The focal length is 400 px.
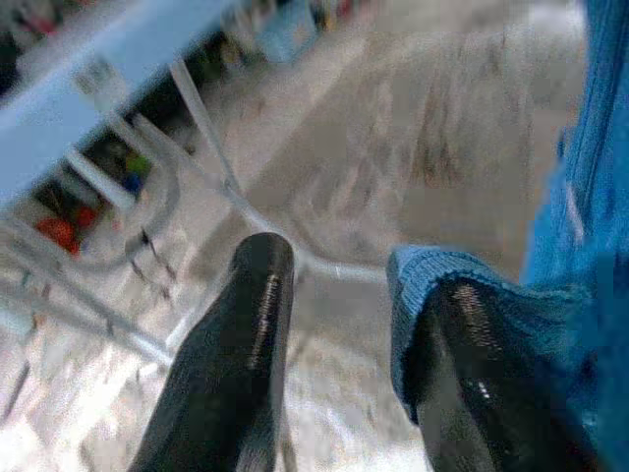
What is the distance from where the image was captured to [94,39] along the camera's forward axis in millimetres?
286

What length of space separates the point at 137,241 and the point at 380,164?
2.440 ft

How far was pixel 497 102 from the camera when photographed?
1.171 m

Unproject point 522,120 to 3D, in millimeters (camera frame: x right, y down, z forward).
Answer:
(547, -310, 1080)

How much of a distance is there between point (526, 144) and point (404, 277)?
109.8 cm

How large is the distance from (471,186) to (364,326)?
0.448 metres

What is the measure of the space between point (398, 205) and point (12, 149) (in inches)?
35.84

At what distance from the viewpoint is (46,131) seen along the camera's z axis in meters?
0.296

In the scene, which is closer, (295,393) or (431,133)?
(295,393)

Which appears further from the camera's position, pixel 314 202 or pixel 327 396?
pixel 314 202

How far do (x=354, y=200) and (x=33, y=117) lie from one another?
3.099ft

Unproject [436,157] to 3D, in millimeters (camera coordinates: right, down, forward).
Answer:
(330, -218, 1135)

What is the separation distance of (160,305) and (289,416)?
2.136ft

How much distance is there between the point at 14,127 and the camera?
0.277 meters

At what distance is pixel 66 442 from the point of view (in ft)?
3.640

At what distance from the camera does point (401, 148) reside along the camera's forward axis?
1231 mm

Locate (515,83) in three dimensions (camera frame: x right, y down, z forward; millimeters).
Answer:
(583, -454, 1192)

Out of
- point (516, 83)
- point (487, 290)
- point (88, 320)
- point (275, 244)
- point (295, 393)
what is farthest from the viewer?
point (516, 83)

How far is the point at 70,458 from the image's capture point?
106.6cm

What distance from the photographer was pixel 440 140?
46.41 inches

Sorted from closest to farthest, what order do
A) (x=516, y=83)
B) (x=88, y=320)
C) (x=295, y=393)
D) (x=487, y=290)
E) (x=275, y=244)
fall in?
(x=487, y=290) < (x=275, y=244) < (x=88, y=320) < (x=295, y=393) < (x=516, y=83)

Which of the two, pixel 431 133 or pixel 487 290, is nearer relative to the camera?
pixel 487 290

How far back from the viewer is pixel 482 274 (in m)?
0.074
